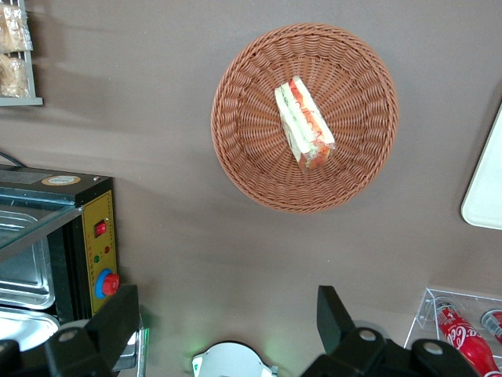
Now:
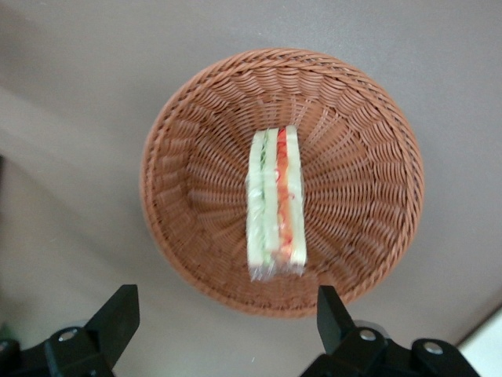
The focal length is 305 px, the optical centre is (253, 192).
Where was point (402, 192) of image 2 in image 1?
[380, 88]
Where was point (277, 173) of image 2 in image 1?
[298, 103]
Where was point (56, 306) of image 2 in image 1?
[175, 276]
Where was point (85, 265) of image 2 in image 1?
[188, 235]
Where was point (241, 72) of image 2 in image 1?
[254, 54]
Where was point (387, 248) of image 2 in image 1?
[385, 128]
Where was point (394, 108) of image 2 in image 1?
[353, 37]
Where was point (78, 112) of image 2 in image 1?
[154, 126]
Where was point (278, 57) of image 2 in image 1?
[273, 36]
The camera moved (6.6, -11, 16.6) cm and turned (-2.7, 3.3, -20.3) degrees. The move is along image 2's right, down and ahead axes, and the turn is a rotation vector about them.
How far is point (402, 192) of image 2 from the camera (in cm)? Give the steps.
Same point in image 1: (380, 88)
Lens distortion: small
Without the rotation = (380, 88) rotated by (2.7, -3.3, 20.3) degrees = (392, 122)
Disparity in y = 122 − 192 = -70 px
Pixels from centre = 122 − 192 = -70 px
Depth = (focal length × move down − pixels from centre × move ahead) ÷ disparity = (305 × (-11) − (-70) × 16.6) ÷ (-70) = (-3355 − (-1162)) ÷ (-70) = -2193 ÷ (-70) = 31.3 cm
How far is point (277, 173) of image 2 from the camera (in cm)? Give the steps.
Same point in image 1: (298, 103)
Lens distortion: small
Without the rotation = (298, 103) rotated by (2.7, -3.3, 20.3) degrees = (312, 107)
Disparity in y = 107 − 173 = -66 px
Pixels from centre = 107 − 192 = -85 px
Depth = (focal length × move down − pixels from centre × move ahead) ÷ disparity = (305 × (-11) − (-85) × 16.6) ÷ (-66) = (-3355 − (-1411)) ÷ (-66) = -1944 ÷ (-66) = 29.5 cm
